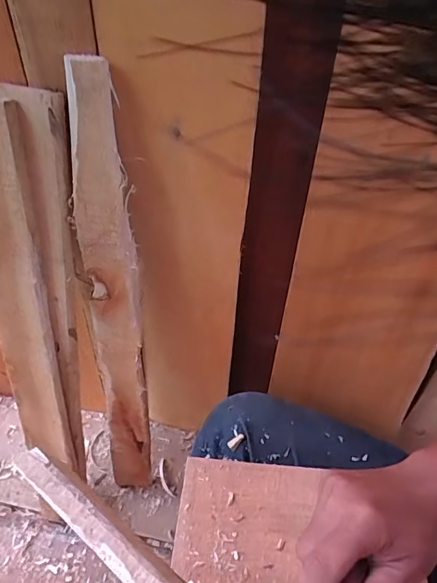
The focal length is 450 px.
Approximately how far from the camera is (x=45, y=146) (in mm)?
358

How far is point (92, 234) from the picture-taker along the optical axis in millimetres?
396

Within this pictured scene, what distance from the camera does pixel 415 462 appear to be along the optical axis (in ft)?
1.09

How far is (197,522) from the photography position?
386 mm

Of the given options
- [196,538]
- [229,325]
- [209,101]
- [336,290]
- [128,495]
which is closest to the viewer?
[209,101]

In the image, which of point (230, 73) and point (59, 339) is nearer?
point (230, 73)

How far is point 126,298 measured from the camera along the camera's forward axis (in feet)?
1.42

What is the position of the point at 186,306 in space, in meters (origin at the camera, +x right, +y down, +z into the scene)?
(-0.035, 0.017, 0.501)

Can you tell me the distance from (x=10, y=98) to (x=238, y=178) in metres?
0.19

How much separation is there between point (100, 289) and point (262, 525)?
258 mm

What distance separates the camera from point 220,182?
0.38 metres

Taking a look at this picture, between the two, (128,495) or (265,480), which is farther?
(128,495)

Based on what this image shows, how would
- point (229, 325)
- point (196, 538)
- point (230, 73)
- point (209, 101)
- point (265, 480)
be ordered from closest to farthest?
point (230, 73)
point (209, 101)
point (196, 538)
point (265, 480)
point (229, 325)

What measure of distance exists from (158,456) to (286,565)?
324mm

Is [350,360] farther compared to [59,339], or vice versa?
[350,360]

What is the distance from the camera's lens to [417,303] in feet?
1.49

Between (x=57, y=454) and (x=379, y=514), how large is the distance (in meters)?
0.37

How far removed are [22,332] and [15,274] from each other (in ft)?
0.22

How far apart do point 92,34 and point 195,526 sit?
399 mm

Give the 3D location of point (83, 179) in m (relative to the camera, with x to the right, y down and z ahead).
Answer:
(-0.112, -0.092, 0.368)

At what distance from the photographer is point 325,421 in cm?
48.6

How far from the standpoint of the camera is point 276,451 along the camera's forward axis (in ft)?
1.48

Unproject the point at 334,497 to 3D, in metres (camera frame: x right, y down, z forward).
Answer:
(0.076, 0.135, 0.293)
